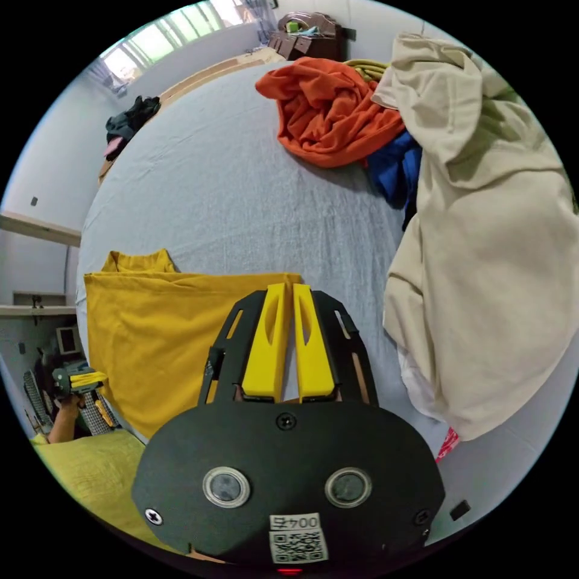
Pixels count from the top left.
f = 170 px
Estimate how far from the lens the point at (413, 338) is. -> About 0.151 m
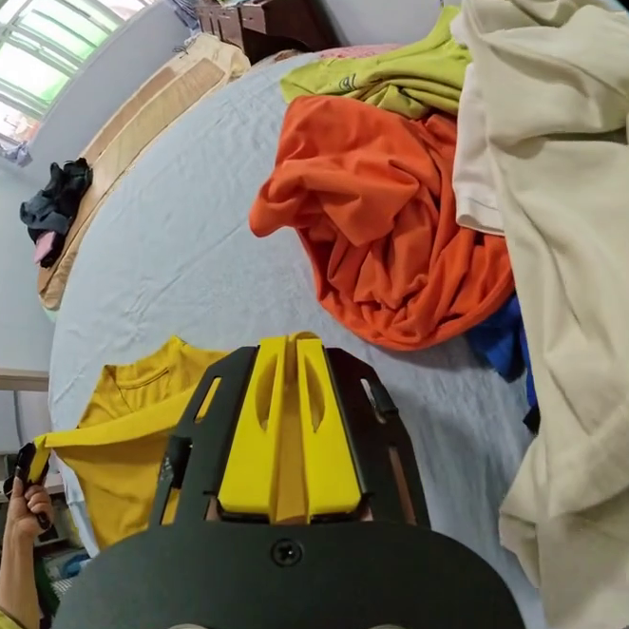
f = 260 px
Estimate how far from the lens the point at (112, 159) is. -> About 1.582 m
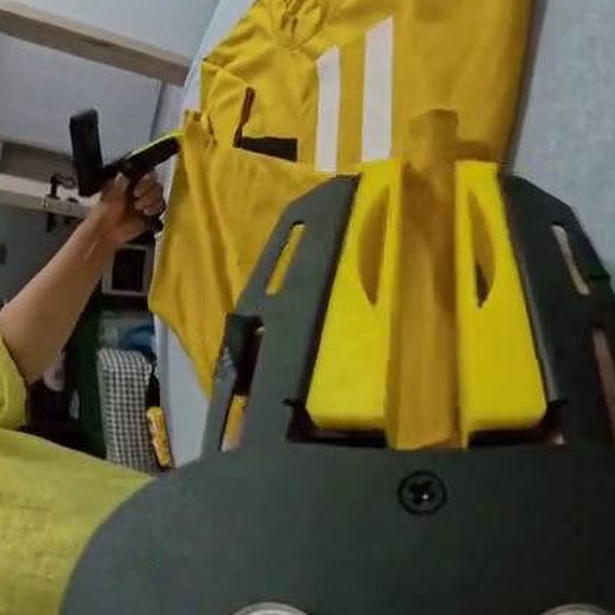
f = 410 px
Estimate how far from the lens the point at (71, 85) is. -> About 2.942 m
